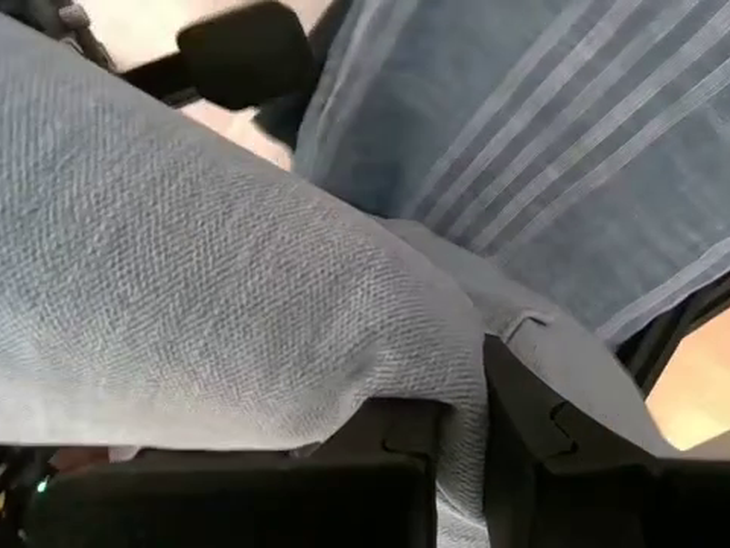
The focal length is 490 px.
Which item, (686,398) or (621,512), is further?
(686,398)

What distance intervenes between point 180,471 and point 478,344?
0.066 meters

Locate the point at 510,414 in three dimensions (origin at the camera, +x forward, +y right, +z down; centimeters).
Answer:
(7.2, 2.2, 2.1)

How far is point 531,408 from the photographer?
0.071m

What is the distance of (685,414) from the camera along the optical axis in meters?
0.385

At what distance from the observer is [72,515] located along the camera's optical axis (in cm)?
3.8

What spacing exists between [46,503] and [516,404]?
0.058 m

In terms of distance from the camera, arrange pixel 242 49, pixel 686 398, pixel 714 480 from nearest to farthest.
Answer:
pixel 714 480 < pixel 242 49 < pixel 686 398

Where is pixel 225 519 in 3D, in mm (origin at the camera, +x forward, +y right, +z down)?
(37, -10, 18)

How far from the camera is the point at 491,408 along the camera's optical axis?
0.261 feet

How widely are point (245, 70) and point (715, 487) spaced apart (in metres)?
0.174

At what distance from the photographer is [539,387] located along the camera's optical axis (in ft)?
0.251

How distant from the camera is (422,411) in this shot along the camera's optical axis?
0.072 m

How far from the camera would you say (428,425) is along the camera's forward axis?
68 mm

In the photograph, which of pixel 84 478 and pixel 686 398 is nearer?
pixel 84 478

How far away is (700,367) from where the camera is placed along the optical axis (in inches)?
14.14

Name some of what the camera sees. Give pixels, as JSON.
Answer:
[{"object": "blue-grey striped shirt", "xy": [598, 139]}]
